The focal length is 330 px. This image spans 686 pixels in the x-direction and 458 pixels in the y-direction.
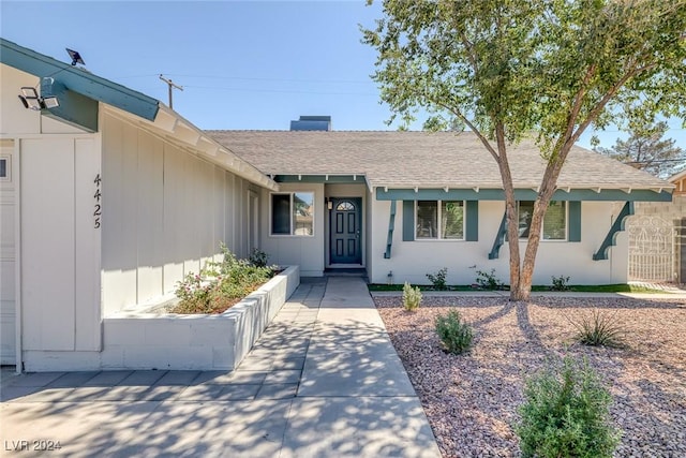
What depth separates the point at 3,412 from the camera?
2.89 m

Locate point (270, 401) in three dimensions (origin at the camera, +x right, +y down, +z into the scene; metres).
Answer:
(-0.68, 1.61, 3.09)

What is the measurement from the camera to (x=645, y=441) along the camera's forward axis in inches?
99.9

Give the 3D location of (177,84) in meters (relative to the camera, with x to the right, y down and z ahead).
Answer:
(-6.04, -5.28, 12.09)

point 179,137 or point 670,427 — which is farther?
point 179,137

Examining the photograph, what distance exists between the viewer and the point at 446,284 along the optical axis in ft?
29.1

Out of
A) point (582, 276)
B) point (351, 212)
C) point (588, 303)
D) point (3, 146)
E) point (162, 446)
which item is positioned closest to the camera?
point (162, 446)

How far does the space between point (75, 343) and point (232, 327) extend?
1.71m

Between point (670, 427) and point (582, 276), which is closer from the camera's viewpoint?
point (670, 427)

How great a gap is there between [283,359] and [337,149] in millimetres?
8703

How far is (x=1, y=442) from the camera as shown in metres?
2.51

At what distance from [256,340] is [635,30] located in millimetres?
7325

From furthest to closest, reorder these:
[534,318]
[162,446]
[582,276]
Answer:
1. [582,276]
2. [534,318]
3. [162,446]

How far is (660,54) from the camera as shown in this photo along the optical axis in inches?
214

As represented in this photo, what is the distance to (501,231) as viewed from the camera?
342 inches

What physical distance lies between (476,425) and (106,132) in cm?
478

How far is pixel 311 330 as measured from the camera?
5.14m

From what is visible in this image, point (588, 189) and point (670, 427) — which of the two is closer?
point (670, 427)

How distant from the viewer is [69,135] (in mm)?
3654

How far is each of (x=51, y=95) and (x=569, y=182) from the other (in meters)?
9.95

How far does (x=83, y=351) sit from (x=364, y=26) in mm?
7292

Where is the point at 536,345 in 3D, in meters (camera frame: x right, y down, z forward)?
(2.67, 1.61, 4.57)

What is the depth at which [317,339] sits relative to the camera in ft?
15.6
